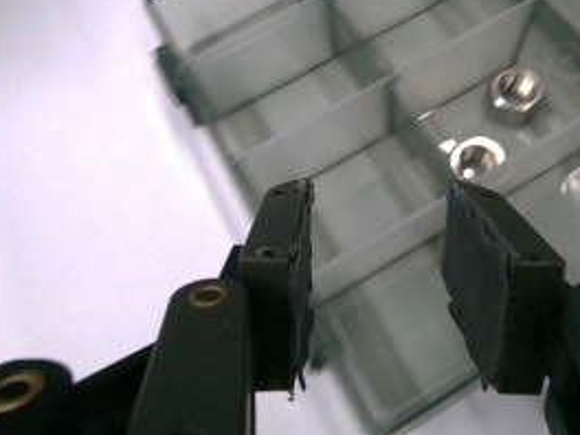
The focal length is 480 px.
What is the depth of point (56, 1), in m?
0.269
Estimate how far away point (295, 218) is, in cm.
8.6
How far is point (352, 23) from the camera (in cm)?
21.1
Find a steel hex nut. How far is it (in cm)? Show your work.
Position in the image: (517, 88)
Endpoints: (516, 69), (516, 124)
Span in the image = 124 - 69 = 55 px
Actual span ~ 2.4 cm
Depth = focal length * actual span / span in the image = 480 * 2.4 / 55 = 20.9 cm
